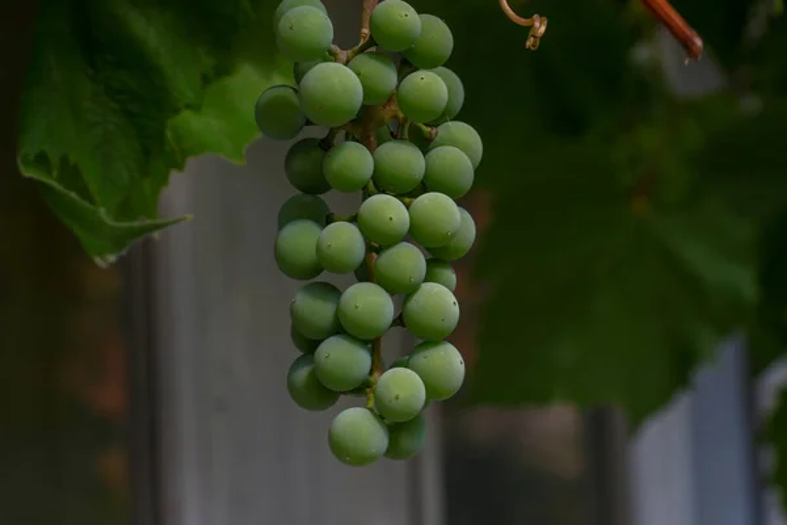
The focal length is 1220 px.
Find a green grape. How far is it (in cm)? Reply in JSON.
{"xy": [331, 95], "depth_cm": 25.0}
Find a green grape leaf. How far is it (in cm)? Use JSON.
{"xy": [605, 285], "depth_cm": 47.6}
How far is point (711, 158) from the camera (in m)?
0.510
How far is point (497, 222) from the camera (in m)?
0.487
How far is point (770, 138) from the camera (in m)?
0.503
